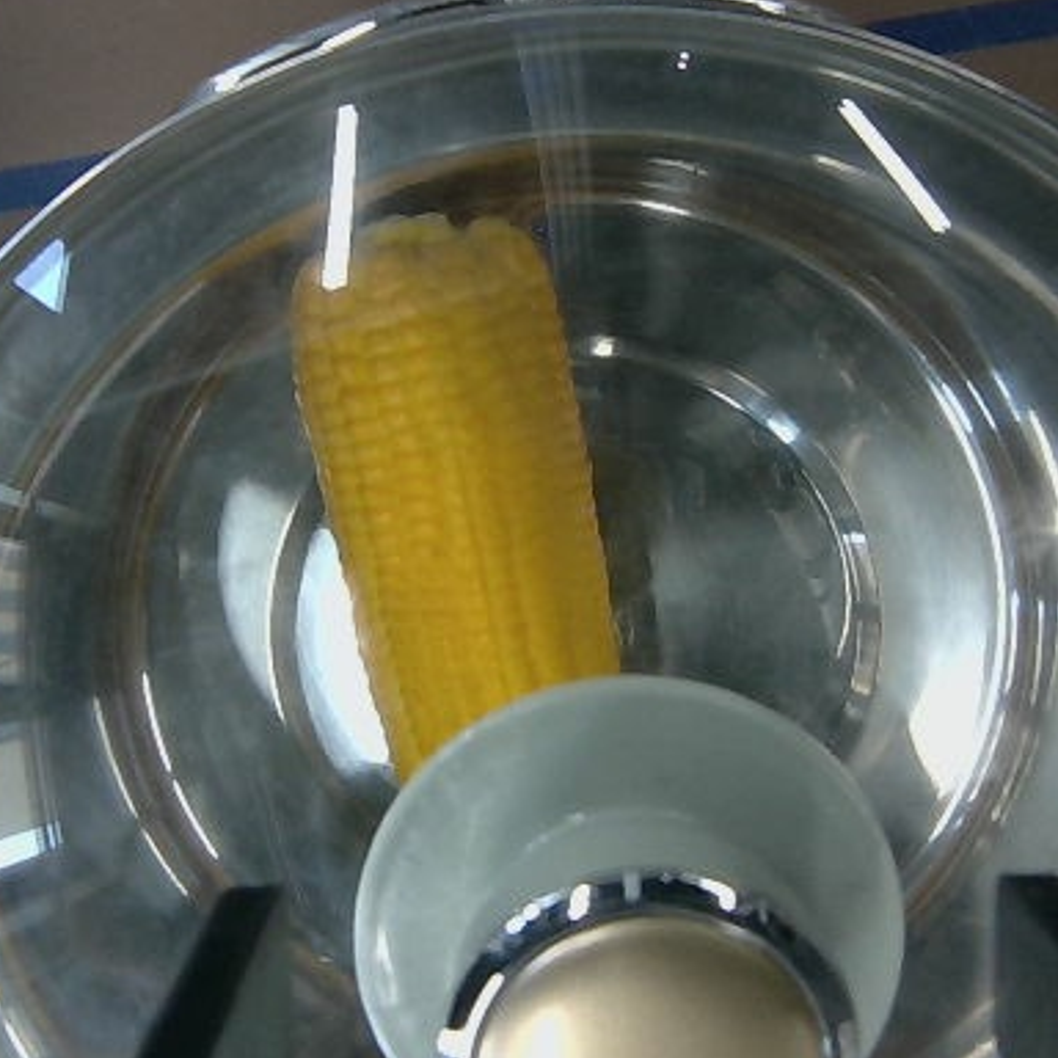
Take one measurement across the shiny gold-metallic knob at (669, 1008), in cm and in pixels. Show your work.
Actual size ~ 3.8 cm
Edge pixels: (489, 1008), (814, 1008)
Size in pixels = 814 - 489 = 325 px
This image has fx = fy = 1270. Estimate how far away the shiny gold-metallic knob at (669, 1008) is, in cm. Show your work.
Depth = focal length * actual size / size in pixels = 1270 * 3.8 / 325 = 14.8 cm
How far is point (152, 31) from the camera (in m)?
0.312
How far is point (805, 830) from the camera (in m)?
0.166
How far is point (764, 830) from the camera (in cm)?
16.5
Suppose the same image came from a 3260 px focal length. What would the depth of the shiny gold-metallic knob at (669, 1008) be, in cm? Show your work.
Depth = focal length * actual size / size in pixels = 3260 * 3.8 / 325 = 38.1 cm
